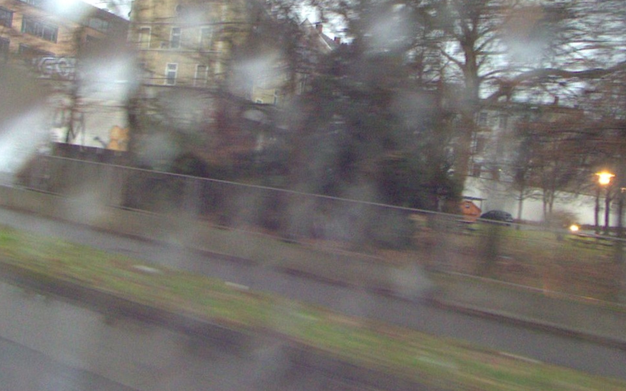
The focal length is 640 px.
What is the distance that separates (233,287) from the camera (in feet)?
27.4

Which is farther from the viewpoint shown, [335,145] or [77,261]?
[335,145]

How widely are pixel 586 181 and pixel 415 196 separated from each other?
490 inches

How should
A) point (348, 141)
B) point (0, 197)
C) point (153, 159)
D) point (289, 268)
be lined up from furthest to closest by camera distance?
point (153, 159), point (348, 141), point (0, 197), point (289, 268)

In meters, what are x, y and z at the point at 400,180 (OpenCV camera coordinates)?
(2.83, -0.46, 21.11)

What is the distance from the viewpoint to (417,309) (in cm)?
877

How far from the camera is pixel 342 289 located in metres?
9.66

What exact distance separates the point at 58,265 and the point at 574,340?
259 inches

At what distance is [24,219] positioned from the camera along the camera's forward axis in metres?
13.0

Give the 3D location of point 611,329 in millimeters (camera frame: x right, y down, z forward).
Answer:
(3642, 1576, 8211)

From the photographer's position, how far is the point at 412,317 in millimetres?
8289

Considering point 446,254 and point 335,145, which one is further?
point 335,145

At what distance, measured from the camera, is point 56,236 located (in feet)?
34.1

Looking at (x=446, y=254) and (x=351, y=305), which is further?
(x=446, y=254)

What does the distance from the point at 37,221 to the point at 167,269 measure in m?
5.46

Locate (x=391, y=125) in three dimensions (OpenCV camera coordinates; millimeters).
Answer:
(2173, -1899, 18335)

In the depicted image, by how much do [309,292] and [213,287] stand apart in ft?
5.06

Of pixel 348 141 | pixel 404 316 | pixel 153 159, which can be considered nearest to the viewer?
pixel 404 316

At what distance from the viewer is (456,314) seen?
8.86 m

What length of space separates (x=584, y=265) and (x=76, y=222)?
55.7ft

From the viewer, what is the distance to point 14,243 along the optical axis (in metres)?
9.42

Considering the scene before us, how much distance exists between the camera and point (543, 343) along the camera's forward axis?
25.4ft

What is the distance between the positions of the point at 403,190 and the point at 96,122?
19002 millimetres
